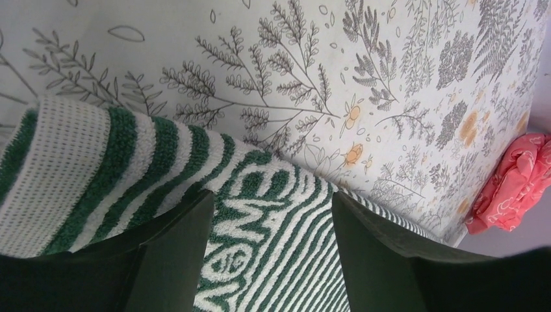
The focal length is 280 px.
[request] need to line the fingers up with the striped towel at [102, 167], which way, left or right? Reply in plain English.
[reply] Going by the photo, left.
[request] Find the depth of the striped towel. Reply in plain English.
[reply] Estimated at 9.1 centimeters.
